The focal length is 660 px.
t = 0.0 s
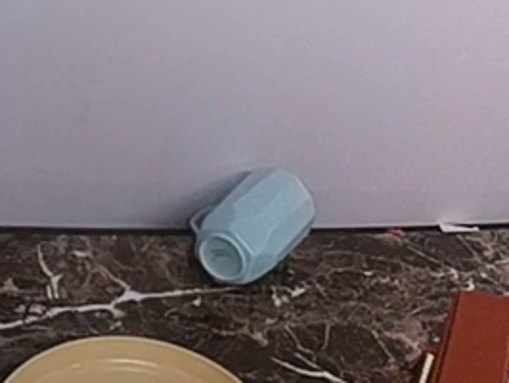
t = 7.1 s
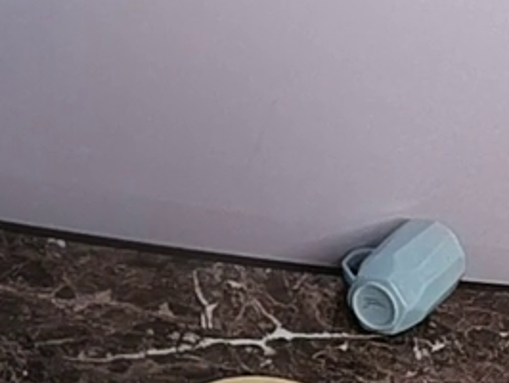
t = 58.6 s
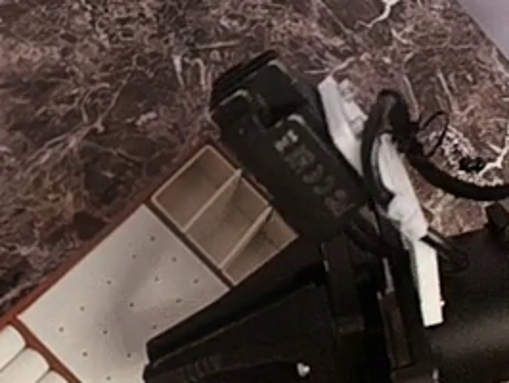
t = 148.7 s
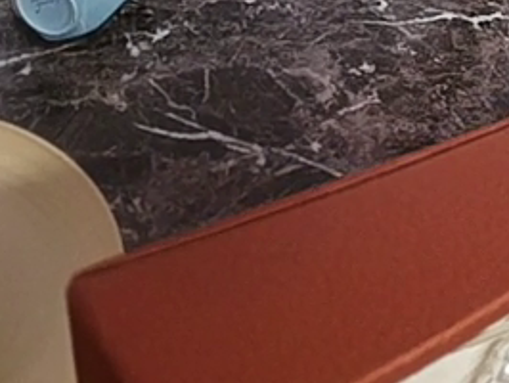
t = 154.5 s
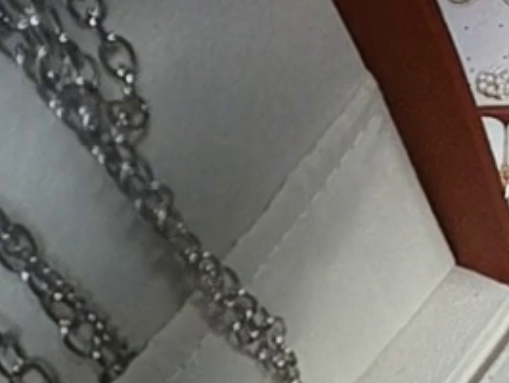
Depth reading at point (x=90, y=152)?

9.0 cm

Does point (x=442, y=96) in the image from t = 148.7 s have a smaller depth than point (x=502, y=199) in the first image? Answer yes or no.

Yes

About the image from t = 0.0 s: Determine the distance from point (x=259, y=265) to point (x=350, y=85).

21.3 cm

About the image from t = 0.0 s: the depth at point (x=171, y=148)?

62.4 cm

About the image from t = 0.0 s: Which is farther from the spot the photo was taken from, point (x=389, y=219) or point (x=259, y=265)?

Point (x=389, y=219)

